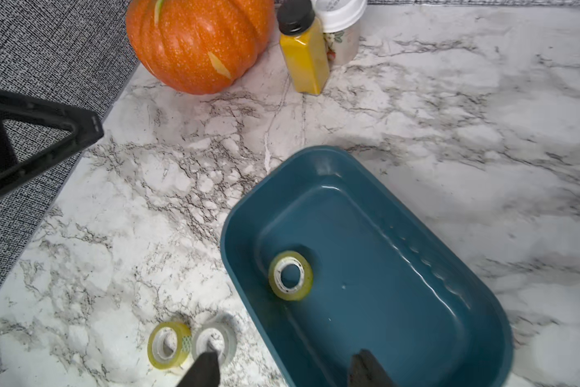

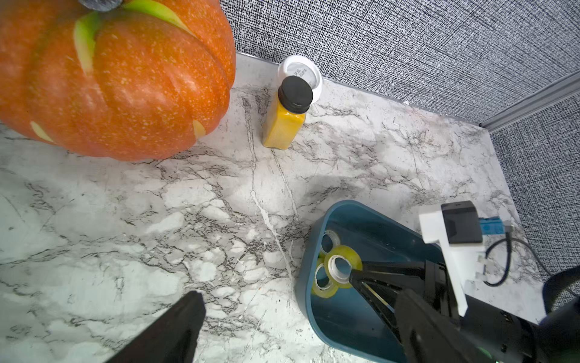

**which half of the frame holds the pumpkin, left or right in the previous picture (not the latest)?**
Left

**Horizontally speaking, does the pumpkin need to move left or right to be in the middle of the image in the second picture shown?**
Right

